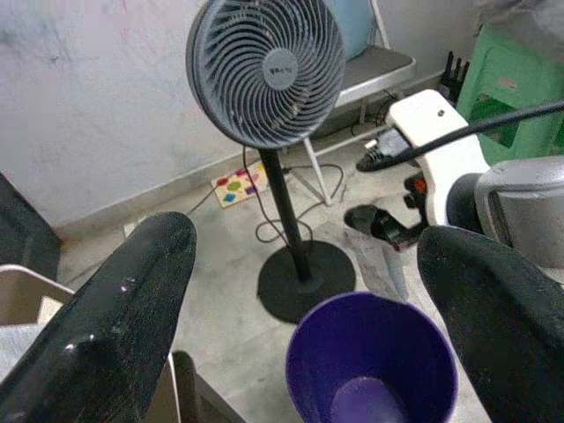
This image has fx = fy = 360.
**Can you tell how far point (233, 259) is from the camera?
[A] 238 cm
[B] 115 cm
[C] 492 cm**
B

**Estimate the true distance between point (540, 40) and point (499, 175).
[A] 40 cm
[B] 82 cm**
B

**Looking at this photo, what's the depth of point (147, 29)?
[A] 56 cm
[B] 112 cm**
B

